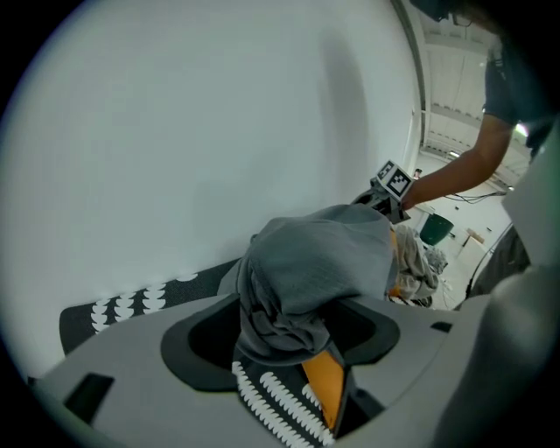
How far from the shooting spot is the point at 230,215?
30.5 centimetres

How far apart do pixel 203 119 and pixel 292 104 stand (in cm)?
21.7

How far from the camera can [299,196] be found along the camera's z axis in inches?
15.50

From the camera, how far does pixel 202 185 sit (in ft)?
0.795

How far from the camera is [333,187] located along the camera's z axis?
0.457 m

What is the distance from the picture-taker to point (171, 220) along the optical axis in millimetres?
228

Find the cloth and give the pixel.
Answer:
(319, 263)

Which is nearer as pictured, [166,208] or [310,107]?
[166,208]

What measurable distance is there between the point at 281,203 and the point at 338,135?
1.050 feet

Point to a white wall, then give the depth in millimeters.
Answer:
[220,132], 215 millimeters

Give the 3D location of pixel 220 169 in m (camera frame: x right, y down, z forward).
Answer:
(-0.129, -0.119, 0.250)

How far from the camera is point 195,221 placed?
0.860ft

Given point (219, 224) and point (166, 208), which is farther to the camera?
point (219, 224)

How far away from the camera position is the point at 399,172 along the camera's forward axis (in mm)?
258

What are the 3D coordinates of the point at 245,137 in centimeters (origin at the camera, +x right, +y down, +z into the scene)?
(-7.8, -19.0, 24.8)

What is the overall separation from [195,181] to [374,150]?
76.5 centimetres

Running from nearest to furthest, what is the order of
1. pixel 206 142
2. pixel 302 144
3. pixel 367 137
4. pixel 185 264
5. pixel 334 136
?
1. pixel 206 142
2. pixel 185 264
3. pixel 302 144
4. pixel 334 136
5. pixel 367 137

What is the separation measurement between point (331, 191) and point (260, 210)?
274mm

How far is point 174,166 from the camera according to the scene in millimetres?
195
